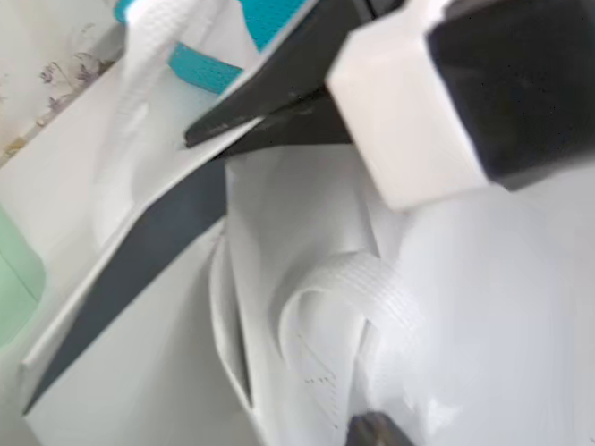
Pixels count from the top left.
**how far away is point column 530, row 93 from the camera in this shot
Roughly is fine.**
about 11 cm

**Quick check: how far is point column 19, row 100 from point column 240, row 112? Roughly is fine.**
about 57 cm

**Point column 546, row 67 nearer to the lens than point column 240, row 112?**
yes

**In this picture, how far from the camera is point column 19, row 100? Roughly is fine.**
about 67 cm

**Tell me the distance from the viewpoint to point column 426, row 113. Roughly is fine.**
about 12 cm

